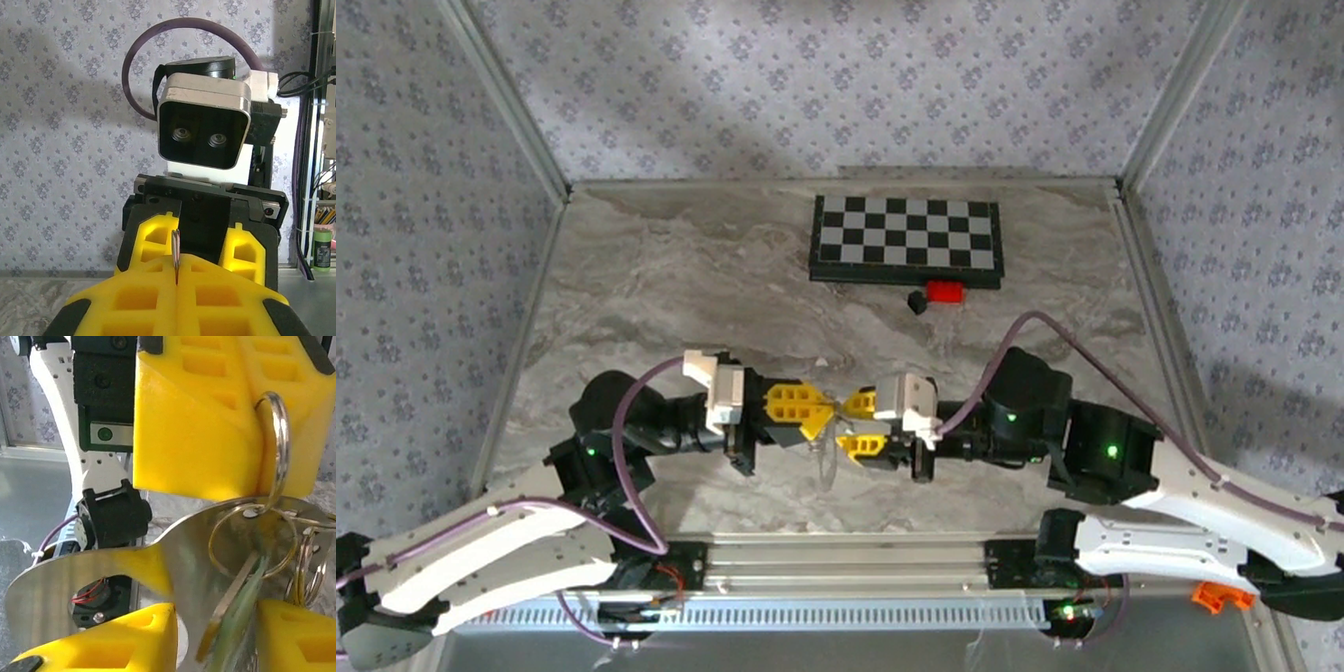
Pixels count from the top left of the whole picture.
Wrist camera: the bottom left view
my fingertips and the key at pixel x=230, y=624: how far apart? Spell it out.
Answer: one centimetre
